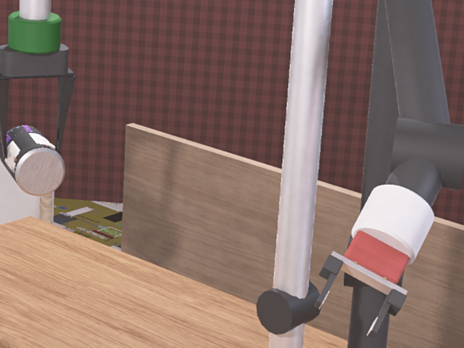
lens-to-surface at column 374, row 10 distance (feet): 14.9
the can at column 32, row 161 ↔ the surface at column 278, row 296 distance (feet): 1.5
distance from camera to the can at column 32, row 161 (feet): 6.1
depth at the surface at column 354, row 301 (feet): 5.8
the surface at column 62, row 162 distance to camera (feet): 6.2
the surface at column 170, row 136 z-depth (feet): 8.3
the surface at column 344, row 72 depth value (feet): 15.2
